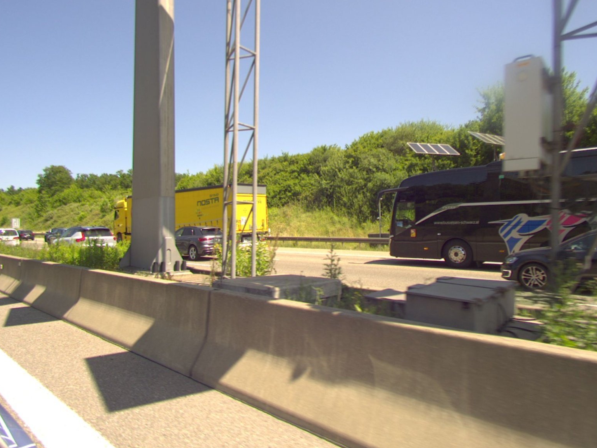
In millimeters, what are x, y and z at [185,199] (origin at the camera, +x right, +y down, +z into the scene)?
(-7272, -1498, 25045)

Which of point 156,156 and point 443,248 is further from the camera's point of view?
point 443,248

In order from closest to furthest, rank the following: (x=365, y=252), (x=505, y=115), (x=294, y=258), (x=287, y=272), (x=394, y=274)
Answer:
1. (x=505, y=115)
2. (x=394, y=274)
3. (x=287, y=272)
4. (x=294, y=258)
5. (x=365, y=252)

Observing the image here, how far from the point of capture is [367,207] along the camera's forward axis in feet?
96.3

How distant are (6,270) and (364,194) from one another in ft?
84.5

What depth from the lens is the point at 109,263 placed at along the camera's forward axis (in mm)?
7295

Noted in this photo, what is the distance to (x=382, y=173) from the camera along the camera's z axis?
1172 inches

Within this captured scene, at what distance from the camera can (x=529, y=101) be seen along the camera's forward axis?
267 cm

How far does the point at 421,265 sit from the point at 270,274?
235 inches

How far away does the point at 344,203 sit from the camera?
32386 millimetres

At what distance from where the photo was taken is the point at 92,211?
70.5 meters

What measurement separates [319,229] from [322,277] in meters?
18.9

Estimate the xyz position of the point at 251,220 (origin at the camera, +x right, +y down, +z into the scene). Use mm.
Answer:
(-632, -44, 5164)

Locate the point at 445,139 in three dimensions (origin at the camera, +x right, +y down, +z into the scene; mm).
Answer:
(10854, -6107, 28431)

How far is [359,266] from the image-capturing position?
14.7 metres

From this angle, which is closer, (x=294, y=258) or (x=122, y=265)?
(x=122, y=265)

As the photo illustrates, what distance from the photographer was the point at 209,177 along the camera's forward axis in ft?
171

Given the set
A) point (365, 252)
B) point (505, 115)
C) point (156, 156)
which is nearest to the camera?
point (505, 115)

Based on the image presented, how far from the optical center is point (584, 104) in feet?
8.64

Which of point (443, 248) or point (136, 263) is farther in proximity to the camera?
point (443, 248)

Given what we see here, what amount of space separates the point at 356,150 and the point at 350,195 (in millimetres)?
5574

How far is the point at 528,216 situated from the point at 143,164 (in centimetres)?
1121

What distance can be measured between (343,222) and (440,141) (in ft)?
30.7
